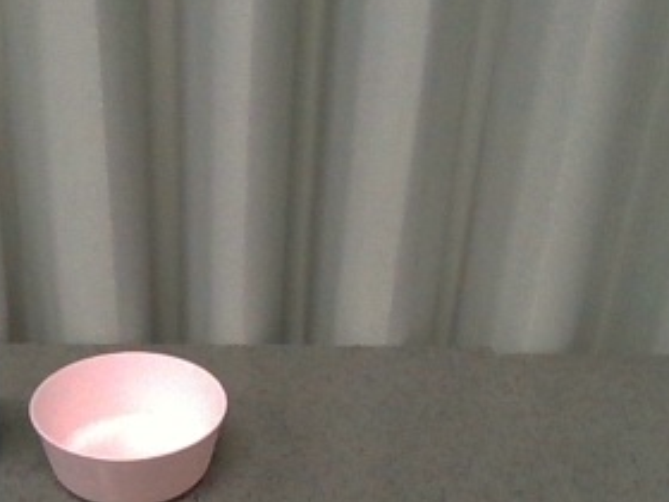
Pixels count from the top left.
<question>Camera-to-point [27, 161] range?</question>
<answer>It's 26.9 inches away.</answer>
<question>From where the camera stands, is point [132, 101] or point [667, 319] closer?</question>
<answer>Point [132, 101] is nearer the lens.</answer>
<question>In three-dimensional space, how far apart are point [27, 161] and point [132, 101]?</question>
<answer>It's about 3.5 inches.</answer>
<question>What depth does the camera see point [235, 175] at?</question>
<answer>27.5 inches, roughly.</answer>
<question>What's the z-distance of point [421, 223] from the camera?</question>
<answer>Close to 28.8 inches.</answer>
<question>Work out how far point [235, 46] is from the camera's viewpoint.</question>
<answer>Close to 26.0 inches.</answer>
